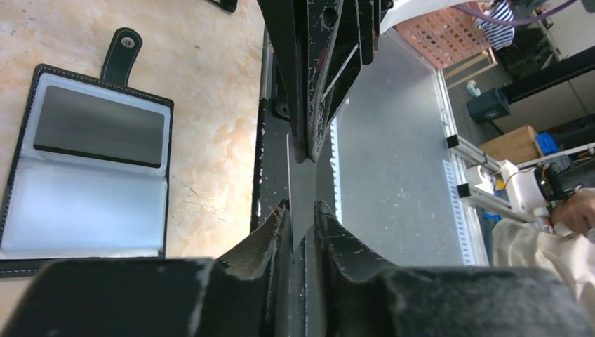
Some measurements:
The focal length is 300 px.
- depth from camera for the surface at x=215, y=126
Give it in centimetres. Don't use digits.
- Thirty-two centimetres.
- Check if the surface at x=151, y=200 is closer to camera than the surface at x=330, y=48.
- No.
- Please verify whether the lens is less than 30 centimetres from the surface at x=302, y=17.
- Yes.
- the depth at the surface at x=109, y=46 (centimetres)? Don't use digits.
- Twenty-eight centimetres.
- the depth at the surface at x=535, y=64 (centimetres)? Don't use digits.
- Five hundred twenty-three centimetres.
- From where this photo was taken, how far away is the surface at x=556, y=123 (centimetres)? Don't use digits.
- Three hundred ninety-five centimetres.
